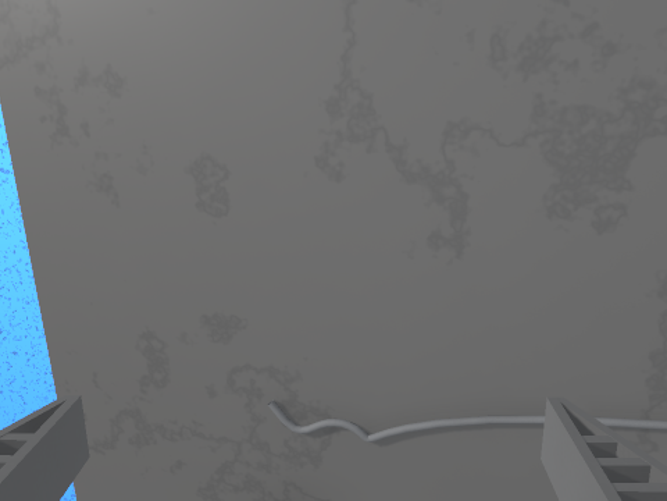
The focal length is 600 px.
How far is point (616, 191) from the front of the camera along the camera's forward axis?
0.261 metres

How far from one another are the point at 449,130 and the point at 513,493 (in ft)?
0.647

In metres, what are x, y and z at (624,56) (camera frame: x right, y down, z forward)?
(0.121, -0.080, 0.244)

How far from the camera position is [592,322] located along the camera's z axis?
0.925ft

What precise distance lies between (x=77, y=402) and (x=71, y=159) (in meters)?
0.231

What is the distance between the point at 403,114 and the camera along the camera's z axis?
27.5 cm

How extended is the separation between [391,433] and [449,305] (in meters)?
0.081

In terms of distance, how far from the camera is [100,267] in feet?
1.131

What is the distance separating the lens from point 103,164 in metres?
0.324

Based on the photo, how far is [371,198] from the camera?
0.291m

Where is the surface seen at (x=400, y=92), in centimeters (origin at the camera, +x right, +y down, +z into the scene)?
(3.1, -7.1, 27.3)

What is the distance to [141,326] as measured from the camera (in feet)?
1.149

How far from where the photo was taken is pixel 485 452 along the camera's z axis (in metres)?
0.319

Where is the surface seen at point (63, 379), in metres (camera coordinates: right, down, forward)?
(-0.164, 0.078, 0.378)

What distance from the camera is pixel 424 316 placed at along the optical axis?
30.3cm
